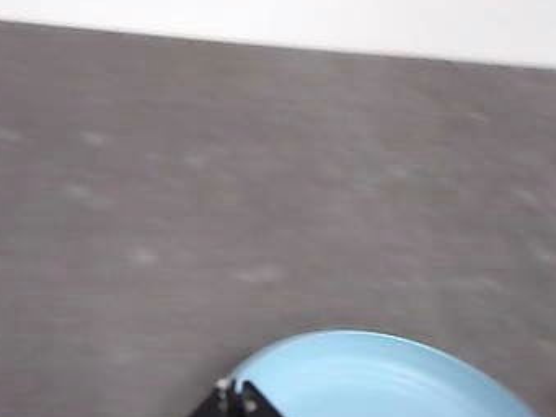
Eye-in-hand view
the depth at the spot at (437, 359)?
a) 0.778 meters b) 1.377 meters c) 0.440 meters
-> c
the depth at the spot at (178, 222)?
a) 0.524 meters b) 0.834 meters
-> a
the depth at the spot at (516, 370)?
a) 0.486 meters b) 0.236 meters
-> a
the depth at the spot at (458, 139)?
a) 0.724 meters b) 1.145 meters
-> a
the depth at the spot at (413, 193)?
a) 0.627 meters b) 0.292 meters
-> a
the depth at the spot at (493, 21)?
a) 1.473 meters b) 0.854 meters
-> b
